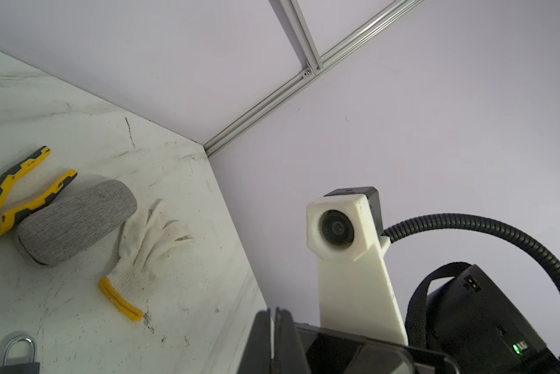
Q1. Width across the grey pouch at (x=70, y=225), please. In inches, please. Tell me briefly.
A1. Probably around 2.2 inches.

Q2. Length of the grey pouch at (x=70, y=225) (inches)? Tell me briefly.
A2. 5.9 inches.

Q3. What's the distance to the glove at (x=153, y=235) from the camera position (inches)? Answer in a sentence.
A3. I'd estimate 18.0 inches.

